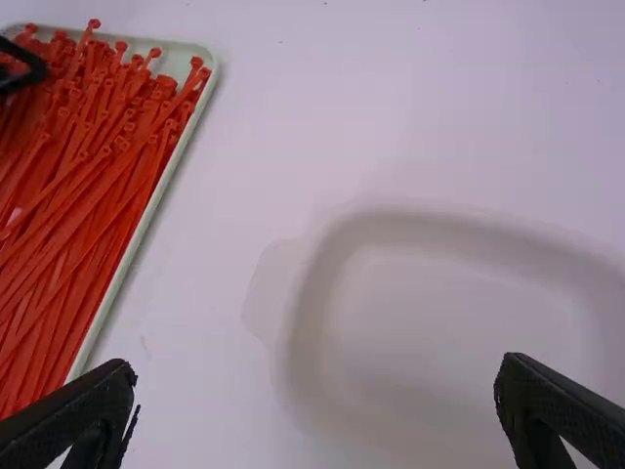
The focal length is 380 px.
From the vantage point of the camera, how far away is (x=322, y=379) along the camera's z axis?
235 mm

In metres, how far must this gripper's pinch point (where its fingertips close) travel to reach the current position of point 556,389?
0.051

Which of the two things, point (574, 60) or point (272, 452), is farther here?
point (574, 60)

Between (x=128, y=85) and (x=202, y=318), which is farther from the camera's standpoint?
(x=128, y=85)

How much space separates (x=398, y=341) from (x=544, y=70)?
0.777 feet

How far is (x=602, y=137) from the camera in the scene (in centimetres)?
26.6

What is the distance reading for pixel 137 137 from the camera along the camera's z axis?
31.0cm

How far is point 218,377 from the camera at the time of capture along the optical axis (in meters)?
0.249

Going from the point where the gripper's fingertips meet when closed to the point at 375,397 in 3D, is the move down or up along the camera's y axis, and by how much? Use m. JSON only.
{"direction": "down", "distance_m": 0.060}

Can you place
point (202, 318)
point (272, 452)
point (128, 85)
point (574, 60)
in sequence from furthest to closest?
point (128, 85)
point (574, 60)
point (202, 318)
point (272, 452)

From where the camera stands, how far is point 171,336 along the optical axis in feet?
0.863

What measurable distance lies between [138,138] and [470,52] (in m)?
0.279

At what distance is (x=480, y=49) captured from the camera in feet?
1.013

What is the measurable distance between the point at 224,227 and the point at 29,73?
8.59 inches

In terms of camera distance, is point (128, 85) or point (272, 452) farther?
point (128, 85)

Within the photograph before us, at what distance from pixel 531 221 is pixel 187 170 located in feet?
0.842

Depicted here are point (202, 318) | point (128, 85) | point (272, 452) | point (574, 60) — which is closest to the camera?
point (272, 452)

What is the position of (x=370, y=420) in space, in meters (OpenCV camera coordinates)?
(0.033, 0.106, 0.223)

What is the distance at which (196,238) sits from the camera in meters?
0.287

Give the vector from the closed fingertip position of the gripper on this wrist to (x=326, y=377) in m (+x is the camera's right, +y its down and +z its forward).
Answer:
(0.007, 0.050, 0.140)

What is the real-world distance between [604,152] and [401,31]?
185mm

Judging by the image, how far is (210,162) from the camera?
30.9 centimetres

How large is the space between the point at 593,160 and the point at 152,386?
336mm

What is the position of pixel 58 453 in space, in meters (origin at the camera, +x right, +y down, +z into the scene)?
(-0.046, 0.039, 0.069)

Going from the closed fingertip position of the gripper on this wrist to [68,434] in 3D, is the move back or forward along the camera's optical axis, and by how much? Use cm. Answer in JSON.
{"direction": "back", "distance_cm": 2.3}

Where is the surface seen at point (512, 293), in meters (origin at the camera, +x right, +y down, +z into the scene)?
(0.123, 0.034, 0.237)

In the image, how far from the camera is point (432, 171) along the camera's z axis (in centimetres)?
27.7
